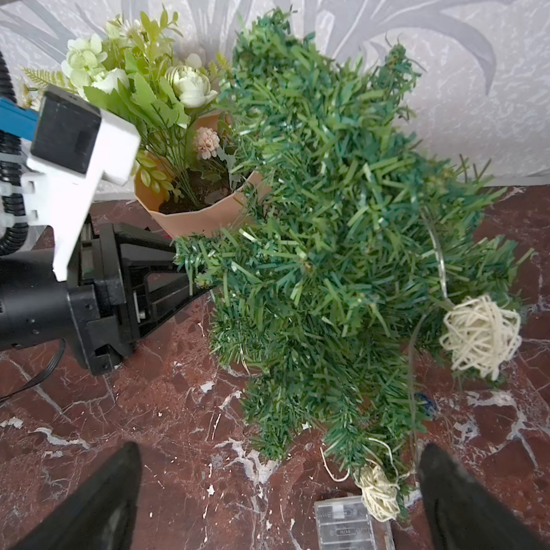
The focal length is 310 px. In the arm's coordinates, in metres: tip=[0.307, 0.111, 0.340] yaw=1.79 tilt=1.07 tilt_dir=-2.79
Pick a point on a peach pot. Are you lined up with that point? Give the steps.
Peach pot: at (210, 213)
Where the gripper would land if lowered straight down: (349, 491)
Offset right in the picture ≈ -0.126 m
Offset up in the picture ≈ 0.270 m
Picture right, in the arm's axes = (cos(yaw), sin(yaw)) = (cos(1.79), sin(1.79)) = (-0.217, 0.976)
Picture up, in the arm's axes = (-sin(yaw), cos(yaw)) = (-0.976, -0.217)
Move = offset right · picture right + offset up · picture up = -0.126 · (-0.217, 0.976) + 0.270 · (-0.976, -0.217) = (-0.236, -0.182) m
Target = tip + move = (0.307, 0.111) + (-0.236, -0.182) = (0.071, -0.071) m
Distance to move = √((-0.236)² + (-0.182)²) = 0.298 m
Lined up (within 0.02 m)? 0.298 ≥ 0.02, so no
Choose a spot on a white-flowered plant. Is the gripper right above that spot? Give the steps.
White-flowered plant: at (141, 81)
Where the gripper would land if lowered straight down: (349, 491)
Offset right in the picture ≈ -0.156 m
Offset up in the picture ≈ 0.332 m
Picture right, in the arm's axes = (cos(yaw), sin(yaw)) = (cos(1.79), sin(1.79)) = (-0.217, 0.976)
Picture up, in the arm's axes = (-sin(yaw), cos(yaw)) = (-0.976, -0.217)
Move = offset right · picture right + offset up · picture up = -0.156 · (-0.217, 0.976) + 0.332 · (-0.976, -0.217) = (-0.290, -0.224) m
Target = tip + move = (0.307, 0.111) + (-0.290, -0.224) = (0.017, -0.113) m
Distance to move = √((-0.290)² + (-0.224)²) = 0.366 m
Lined up (within 0.02 m)? 0.366 ≥ 0.02, so no
